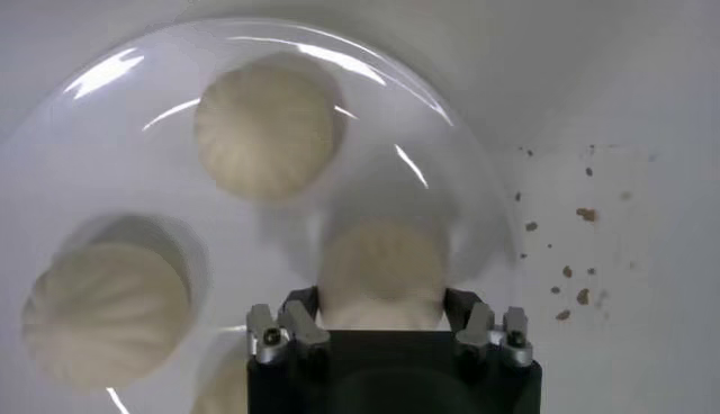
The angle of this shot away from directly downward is 2°.
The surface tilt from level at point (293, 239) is 0°.
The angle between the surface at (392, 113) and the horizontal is 29°.
